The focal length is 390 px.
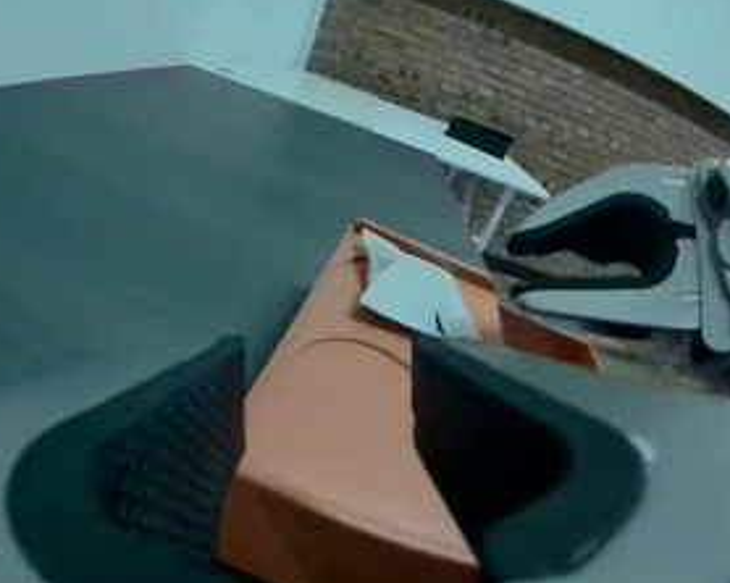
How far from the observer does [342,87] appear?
1491 millimetres

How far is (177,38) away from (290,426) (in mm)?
1020

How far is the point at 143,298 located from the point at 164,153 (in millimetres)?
274

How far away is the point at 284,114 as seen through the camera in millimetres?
828

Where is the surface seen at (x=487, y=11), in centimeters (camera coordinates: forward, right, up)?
(147.5, 59.8, 122.2)

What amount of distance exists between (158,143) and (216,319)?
1.088ft

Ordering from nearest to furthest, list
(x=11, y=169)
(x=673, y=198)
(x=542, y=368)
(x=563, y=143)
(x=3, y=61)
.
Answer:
1. (x=542, y=368)
2. (x=673, y=198)
3. (x=11, y=169)
4. (x=3, y=61)
5. (x=563, y=143)

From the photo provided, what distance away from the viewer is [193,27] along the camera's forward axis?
832mm

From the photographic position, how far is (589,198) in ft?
0.712

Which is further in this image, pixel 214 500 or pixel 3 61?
pixel 3 61

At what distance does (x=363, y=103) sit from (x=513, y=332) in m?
1.195

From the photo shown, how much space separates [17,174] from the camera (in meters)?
0.298

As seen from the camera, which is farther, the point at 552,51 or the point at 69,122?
the point at 552,51

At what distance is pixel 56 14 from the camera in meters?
0.419

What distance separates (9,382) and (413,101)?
1.867m

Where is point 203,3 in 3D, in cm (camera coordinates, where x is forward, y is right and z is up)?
(81.4, -43.4, 74.5)

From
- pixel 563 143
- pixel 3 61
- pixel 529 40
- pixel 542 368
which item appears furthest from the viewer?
pixel 563 143

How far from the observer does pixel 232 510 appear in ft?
0.495

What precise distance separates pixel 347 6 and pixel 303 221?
5.114ft

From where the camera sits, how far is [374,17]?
1.506m

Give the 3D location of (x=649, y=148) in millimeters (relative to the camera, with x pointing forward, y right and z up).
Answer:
(1808, 1533, 646)

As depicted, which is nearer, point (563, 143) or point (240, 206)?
point (240, 206)

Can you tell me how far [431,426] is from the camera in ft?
0.326
